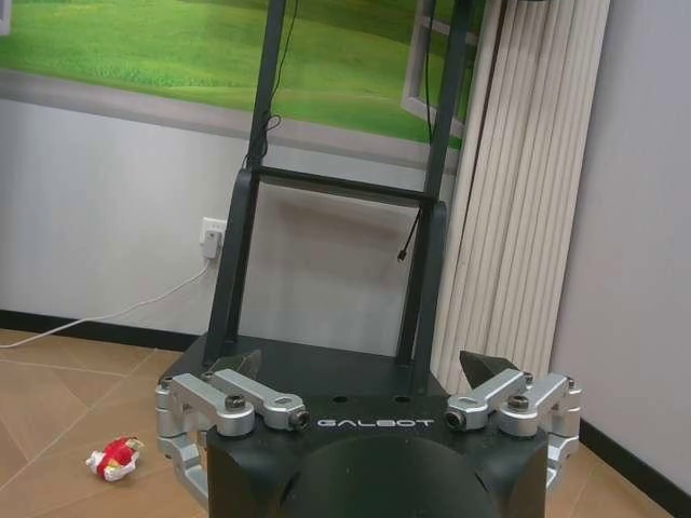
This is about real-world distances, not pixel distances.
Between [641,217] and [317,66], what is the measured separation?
99.0 cm

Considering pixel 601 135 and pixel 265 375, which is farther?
pixel 601 135

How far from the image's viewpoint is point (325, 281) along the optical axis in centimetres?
136.6

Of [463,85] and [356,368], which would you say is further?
[463,85]

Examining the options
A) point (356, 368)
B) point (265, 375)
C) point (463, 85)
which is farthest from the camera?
point (463, 85)

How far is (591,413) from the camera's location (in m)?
1.123

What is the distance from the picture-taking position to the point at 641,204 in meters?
1.057

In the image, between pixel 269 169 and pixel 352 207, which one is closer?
pixel 269 169

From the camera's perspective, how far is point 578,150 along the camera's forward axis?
124.2 centimetres

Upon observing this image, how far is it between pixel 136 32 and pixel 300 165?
24.28 inches

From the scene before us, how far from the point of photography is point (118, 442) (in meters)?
0.722

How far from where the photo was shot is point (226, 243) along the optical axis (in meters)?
1.058

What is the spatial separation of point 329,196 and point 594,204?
30.73 inches

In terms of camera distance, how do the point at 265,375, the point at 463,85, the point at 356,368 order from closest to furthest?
the point at 265,375 < the point at 356,368 < the point at 463,85

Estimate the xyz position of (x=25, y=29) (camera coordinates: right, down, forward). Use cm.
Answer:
(-91.0, -66.9, 121.5)

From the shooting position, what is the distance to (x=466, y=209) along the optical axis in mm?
1255

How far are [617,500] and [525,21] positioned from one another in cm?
123.7

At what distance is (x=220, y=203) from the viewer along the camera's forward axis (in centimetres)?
131.4

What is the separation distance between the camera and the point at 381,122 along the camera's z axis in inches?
52.42

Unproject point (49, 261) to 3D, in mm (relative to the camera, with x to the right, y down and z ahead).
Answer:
(-895, 2, 1287)

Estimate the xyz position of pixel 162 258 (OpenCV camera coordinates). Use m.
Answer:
(-0.556, -0.008, 1.316)

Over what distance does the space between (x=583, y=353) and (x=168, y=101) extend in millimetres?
1414

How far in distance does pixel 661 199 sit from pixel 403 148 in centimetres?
69.5
